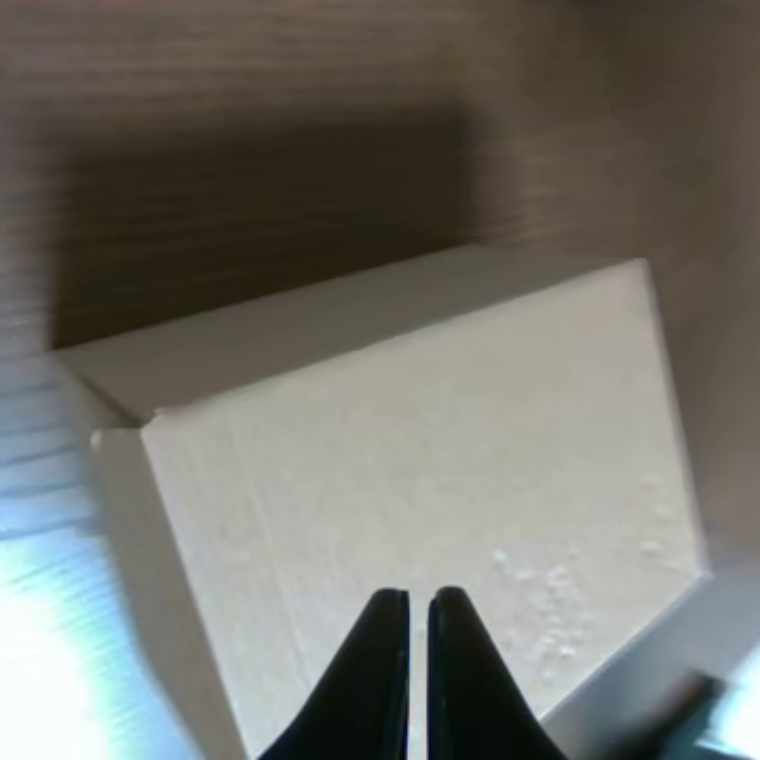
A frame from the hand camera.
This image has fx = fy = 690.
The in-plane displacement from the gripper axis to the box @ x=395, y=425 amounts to 0.2 in left and 1.0 in down.
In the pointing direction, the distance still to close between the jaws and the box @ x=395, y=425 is 4.0 in.
